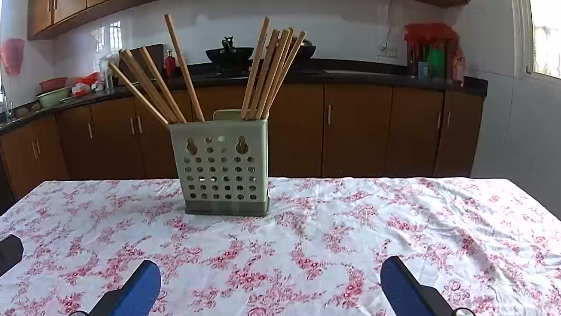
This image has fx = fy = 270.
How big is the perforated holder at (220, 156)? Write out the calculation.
True size ~ 15.4 cm
Edges: (218, 111), (220, 214)
Apparent size = sqrt((220 - 218)**2 + (214 - 111)**2) = 103 px
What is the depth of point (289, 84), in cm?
137.3
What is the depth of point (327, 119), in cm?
144.8
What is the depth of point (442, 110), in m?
1.372
